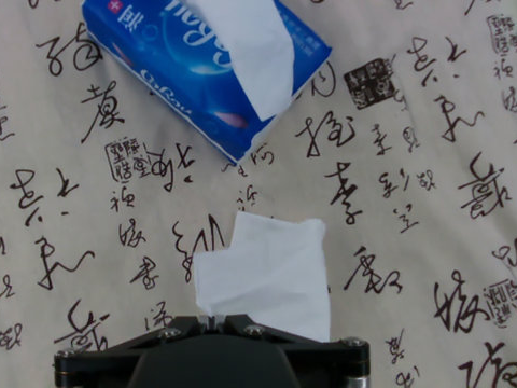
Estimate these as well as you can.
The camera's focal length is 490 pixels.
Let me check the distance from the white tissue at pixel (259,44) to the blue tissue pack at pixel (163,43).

5.9 cm

